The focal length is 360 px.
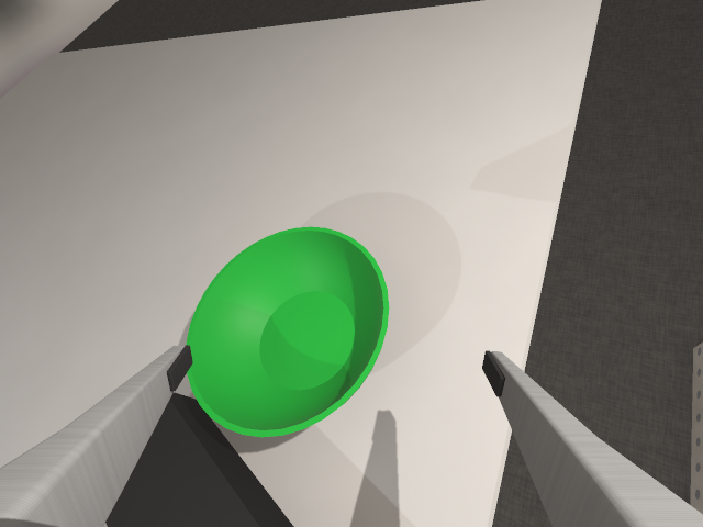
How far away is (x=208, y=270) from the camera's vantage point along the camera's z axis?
11.88 inches

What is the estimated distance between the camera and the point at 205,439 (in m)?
0.200

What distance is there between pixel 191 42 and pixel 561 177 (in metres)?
0.599

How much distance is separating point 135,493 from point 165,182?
0.995 ft

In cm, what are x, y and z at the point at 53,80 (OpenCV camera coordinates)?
(-57.3, -35.2, 69.2)

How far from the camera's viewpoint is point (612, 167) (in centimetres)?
111.7

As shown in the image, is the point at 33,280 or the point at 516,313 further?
the point at 33,280

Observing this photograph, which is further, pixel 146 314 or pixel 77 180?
pixel 77 180

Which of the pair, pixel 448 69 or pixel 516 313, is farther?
pixel 448 69

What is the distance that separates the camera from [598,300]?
933mm

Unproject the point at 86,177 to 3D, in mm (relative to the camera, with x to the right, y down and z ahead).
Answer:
(-332, -108, 451)

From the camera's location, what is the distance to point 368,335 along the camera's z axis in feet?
0.699

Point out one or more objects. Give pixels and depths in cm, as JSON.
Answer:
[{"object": "bowl", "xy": [287, 332], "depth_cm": 24.3}]

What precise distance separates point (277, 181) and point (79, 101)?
0.497m

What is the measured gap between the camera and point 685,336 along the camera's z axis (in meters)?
0.836

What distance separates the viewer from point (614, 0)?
59.67 inches

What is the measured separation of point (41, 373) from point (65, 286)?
8.9 centimetres

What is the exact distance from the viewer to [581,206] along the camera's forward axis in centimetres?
108.1
